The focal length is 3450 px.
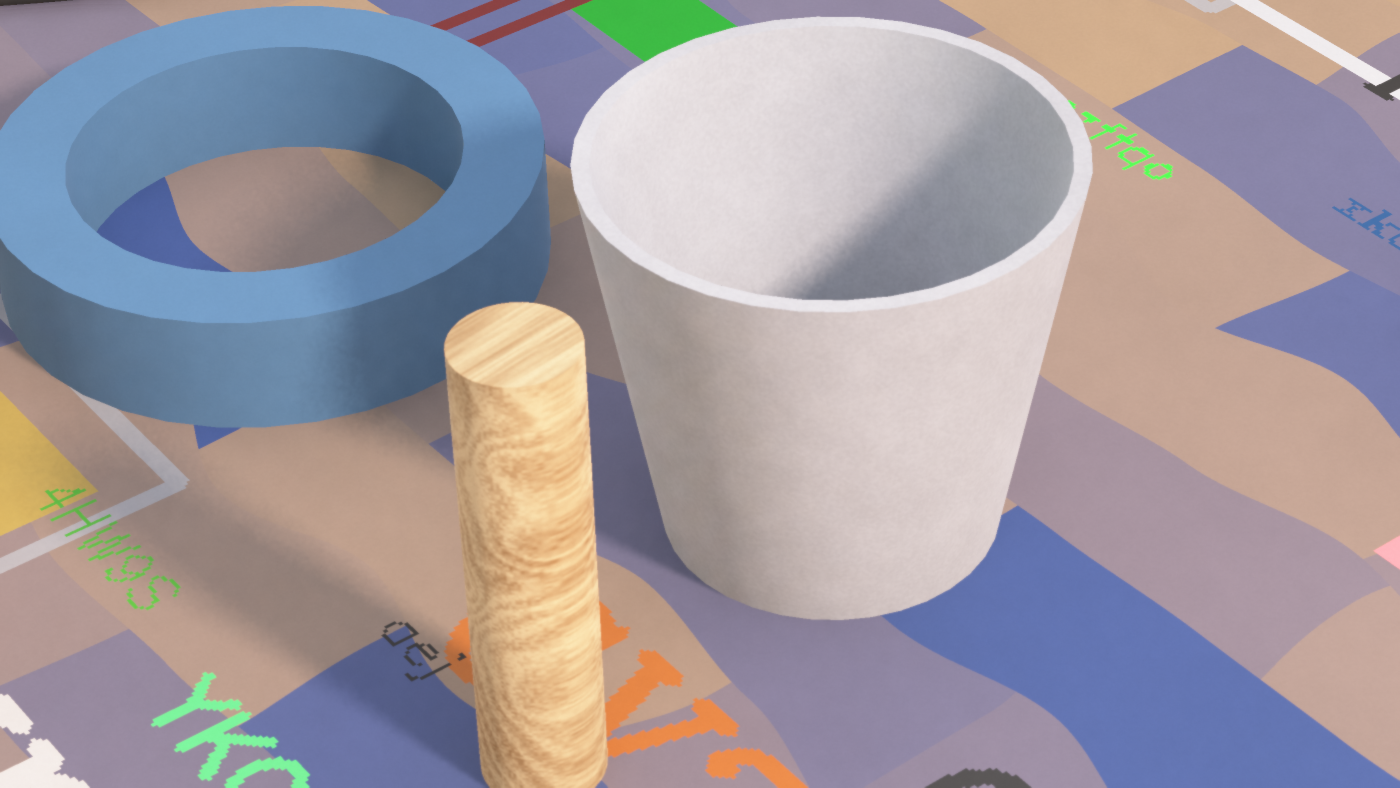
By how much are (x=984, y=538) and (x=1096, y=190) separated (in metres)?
0.117

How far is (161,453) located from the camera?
2.056ft

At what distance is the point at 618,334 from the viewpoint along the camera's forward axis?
0.568 metres

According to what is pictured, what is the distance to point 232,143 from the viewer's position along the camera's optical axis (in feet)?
2.298

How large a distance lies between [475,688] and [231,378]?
0.105 meters

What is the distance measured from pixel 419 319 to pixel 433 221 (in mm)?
21

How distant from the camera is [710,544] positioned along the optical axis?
1.917ft

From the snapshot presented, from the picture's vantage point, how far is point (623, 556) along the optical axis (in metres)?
0.601

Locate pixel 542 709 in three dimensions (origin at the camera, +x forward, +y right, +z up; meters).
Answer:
(0.540, -0.025, -0.049)

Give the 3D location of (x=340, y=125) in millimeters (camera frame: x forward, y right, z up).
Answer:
(699, -73, 54)

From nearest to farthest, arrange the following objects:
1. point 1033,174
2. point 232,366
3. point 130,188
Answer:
point 1033,174
point 232,366
point 130,188

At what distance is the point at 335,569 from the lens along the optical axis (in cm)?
60.0

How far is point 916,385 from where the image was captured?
1.791 ft

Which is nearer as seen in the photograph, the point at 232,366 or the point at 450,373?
the point at 450,373

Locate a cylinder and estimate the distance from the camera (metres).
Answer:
(528,544), 0.519 metres

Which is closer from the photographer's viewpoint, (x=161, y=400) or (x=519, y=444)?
(x=519, y=444)

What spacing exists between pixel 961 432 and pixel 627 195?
2.83 inches

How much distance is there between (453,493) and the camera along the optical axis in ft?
2.020
